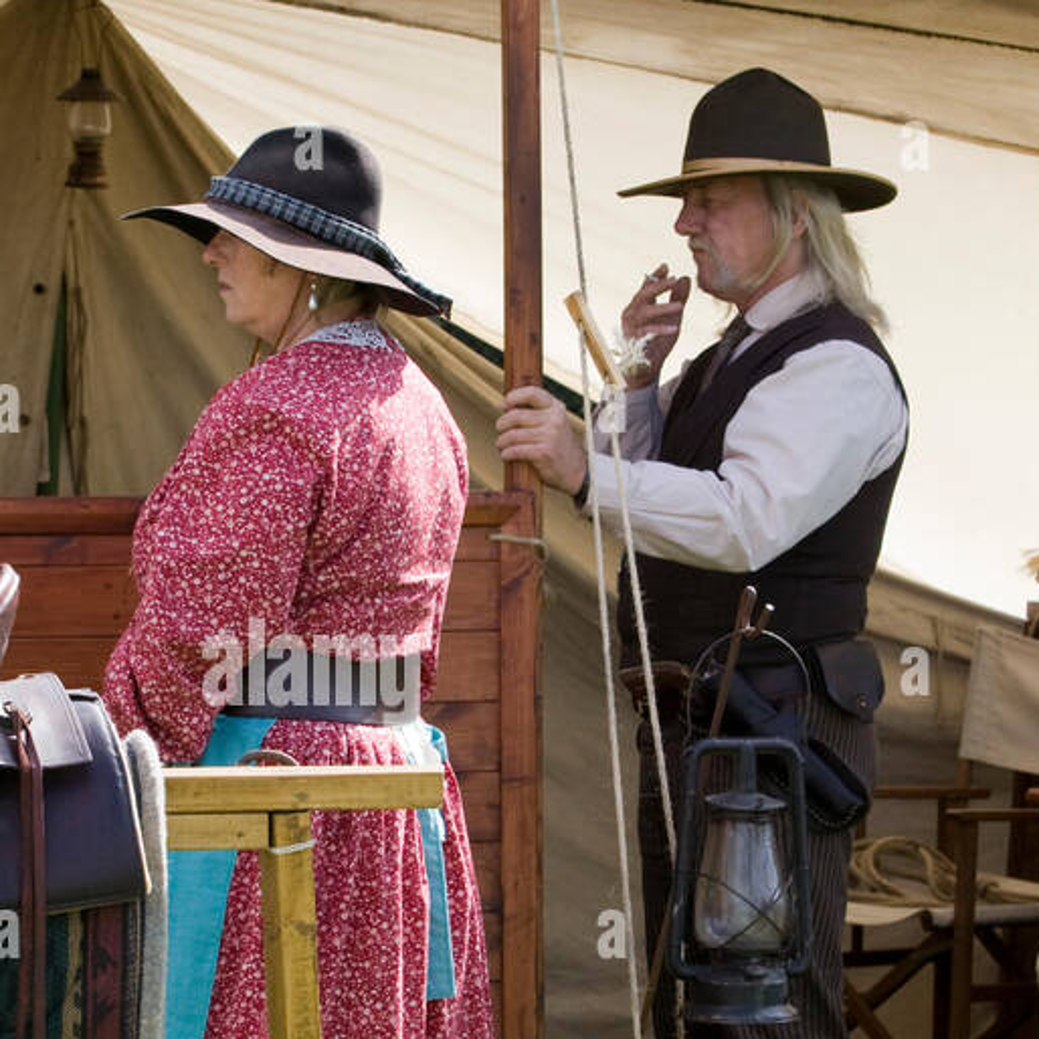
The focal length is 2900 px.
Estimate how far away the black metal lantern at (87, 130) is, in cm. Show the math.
Opposite edges: (91, 66), (77, 190)
Actual size ≈ 27.1 cm
Size in the image = √((91 − 77)² + (190 − 66)²) = 125 px
Distance = focal length × actual size / size in the image = 2900 × 27.1 / 125 = 628.7 cm
